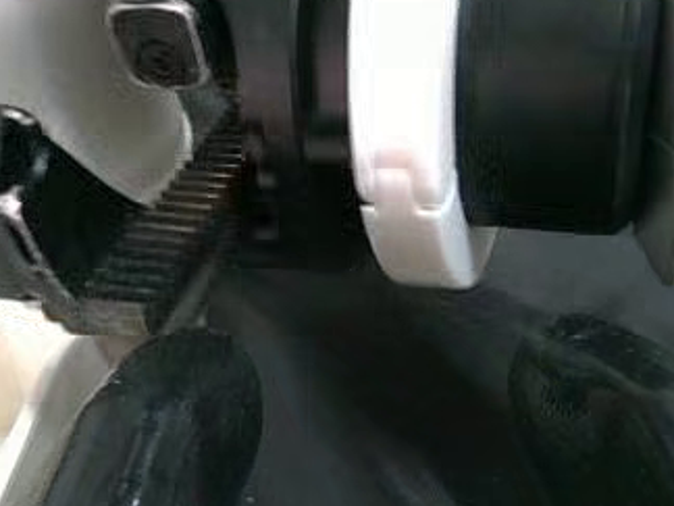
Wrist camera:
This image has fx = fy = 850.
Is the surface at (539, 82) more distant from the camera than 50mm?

yes

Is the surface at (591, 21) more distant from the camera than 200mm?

no

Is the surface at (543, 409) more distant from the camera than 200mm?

no

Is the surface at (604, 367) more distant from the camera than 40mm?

yes

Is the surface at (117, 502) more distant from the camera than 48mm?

yes

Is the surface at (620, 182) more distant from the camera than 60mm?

yes

